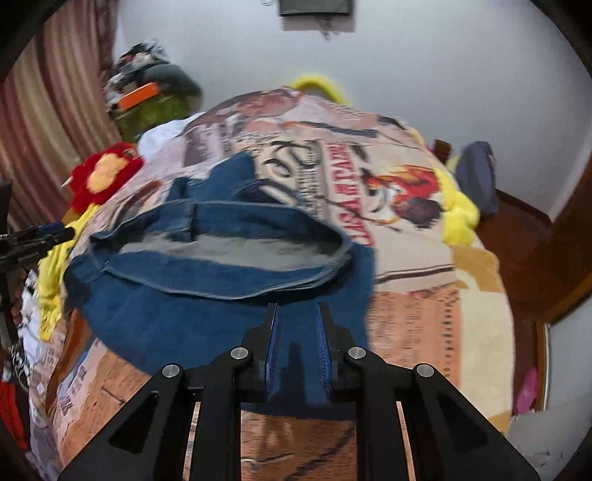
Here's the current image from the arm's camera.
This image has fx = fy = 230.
Operator: How far into the scene is the point at 312,193, counting from the camera? (in centimetres) Round it. Use a full sentence.
Robot: Measured from the camera, the point at 312,193 is 32 cm away.
Operator: Nearer to camera: the point at 479,293, or the point at 210,346? Use a full sentence.
Robot: Of the point at 479,293 and the point at 210,346, nearest the camera position is the point at 210,346.
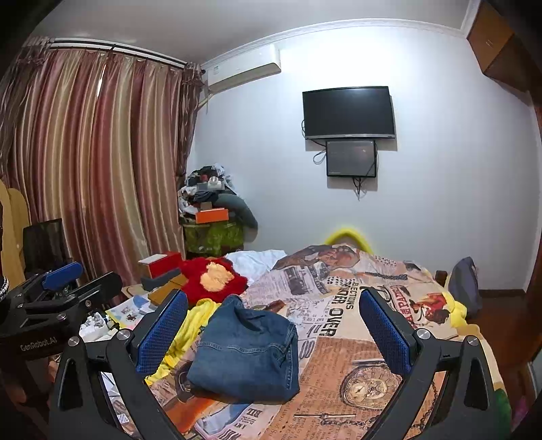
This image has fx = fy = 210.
Operator: How far into the scene is the point at 167,164, counting from the camera? (in centimetres) Round it. Use a full sentence.
Robot: Measured from the camera, the point at 167,164 is 179 cm away.
Operator: Nearer to camera: the point at 275,102, or the point at 369,63? Use a full sentence.
Robot: Of the point at 275,102 and the point at 369,63, nearest the camera position is the point at 369,63.
